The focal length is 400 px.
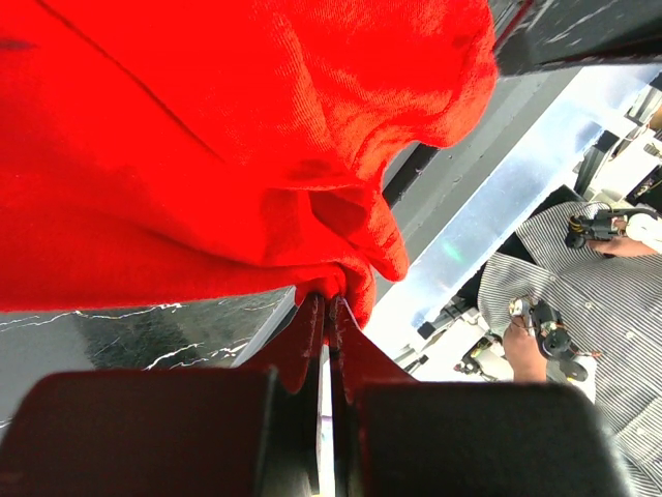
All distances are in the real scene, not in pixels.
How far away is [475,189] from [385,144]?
0.217 meters

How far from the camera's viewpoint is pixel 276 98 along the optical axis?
10.1 cm

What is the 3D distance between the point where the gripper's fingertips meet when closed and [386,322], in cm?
35.5

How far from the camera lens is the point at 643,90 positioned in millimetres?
605

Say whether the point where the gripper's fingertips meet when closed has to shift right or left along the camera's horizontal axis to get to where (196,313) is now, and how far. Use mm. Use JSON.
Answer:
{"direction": "left", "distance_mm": 59}

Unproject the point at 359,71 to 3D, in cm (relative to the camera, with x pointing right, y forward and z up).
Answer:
(0.8, 11.7, 5.2)

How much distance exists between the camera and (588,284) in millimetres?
784

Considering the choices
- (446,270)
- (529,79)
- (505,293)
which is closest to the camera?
(529,79)

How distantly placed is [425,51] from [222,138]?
2.73 inches

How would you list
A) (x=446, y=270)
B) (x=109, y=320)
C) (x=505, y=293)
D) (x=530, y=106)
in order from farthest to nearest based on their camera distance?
1. (x=505, y=293)
2. (x=446, y=270)
3. (x=530, y=106)
4. (x=109, y=320)

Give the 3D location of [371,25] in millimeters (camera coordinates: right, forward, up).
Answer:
(11, 113, 64)

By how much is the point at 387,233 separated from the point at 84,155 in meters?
0.090

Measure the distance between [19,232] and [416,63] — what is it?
11.8 centimetres

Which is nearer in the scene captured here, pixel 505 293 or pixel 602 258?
pixel 602 258

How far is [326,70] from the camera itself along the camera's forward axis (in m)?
0.113

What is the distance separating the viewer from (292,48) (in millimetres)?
94

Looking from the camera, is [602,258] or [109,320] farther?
[602,258]

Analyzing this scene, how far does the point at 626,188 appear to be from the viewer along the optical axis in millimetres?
843

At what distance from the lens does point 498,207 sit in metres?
0.464

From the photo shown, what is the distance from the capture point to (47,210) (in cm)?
9.7

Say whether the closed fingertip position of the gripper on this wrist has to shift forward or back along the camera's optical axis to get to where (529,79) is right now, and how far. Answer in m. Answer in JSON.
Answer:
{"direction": "forward", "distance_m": 0.102}

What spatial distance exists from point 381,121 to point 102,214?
8.7 cm

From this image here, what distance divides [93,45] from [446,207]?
0.270m

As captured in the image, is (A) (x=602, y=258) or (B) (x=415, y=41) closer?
(B) (x=415, y=41)

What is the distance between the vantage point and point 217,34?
89 mm

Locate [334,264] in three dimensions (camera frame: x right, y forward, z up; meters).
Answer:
(0.001, 0.135, -0.004)

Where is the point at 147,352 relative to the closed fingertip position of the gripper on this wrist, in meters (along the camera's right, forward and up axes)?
(-0.080, 0.027, -0.025)
